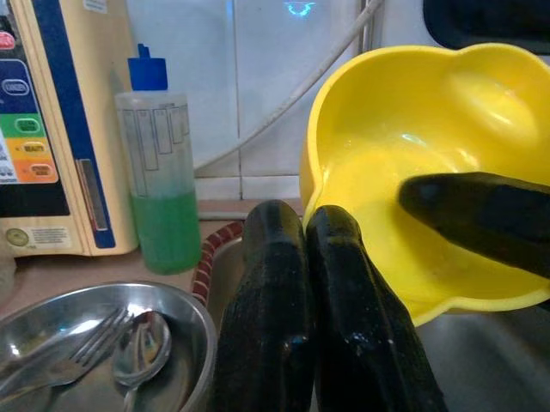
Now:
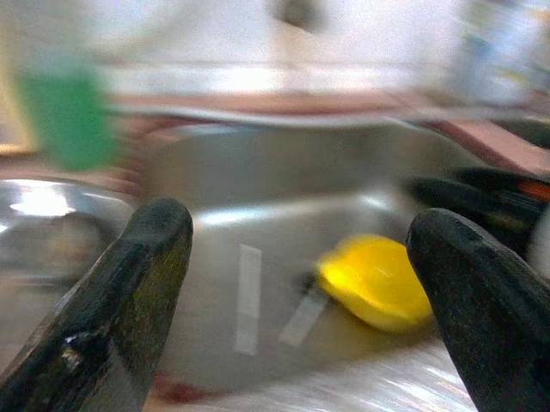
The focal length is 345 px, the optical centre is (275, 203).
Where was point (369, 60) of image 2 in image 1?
hidden
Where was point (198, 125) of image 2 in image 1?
hidden
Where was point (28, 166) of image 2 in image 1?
[126, 266]
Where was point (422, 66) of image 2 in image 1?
hidden
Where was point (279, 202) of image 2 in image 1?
hidden
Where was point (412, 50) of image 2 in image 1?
hidden
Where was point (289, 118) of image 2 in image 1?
hidden
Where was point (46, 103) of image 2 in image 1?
[148, 215]
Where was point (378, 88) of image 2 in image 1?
hidden
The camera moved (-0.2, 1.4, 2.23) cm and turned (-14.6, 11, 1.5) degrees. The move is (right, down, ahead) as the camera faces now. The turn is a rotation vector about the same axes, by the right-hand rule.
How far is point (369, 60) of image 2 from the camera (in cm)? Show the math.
Match in image 1: hidden, so can't triangulate
Depth by eye ~ 51.8 cm
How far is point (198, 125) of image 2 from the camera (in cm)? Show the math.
Match in image 1: hidden, so can't triangulate
Depth by eye ~ 41.1 cm
